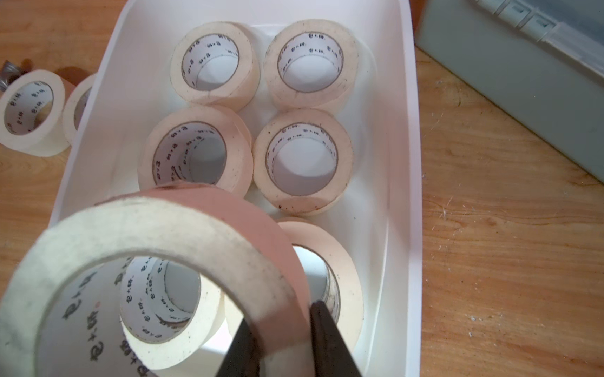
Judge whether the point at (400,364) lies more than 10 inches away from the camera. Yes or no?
no

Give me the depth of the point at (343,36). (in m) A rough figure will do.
0.29 metres

